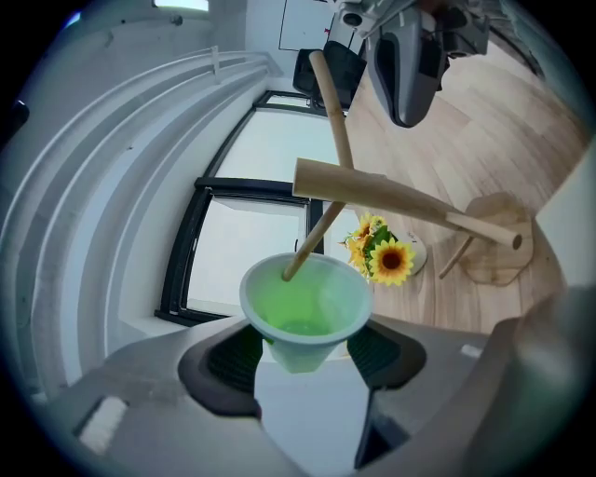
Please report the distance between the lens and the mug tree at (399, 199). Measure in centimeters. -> 7.3 cm or so.
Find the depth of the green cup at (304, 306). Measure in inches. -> Its depth is about 4.5 in.
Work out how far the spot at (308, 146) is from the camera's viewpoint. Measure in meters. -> About 1.240 m.
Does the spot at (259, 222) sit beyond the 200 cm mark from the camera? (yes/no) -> no
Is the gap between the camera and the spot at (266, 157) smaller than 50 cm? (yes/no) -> no
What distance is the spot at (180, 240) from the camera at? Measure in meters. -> The camera is 0.721 m from the spot at (180, 240).
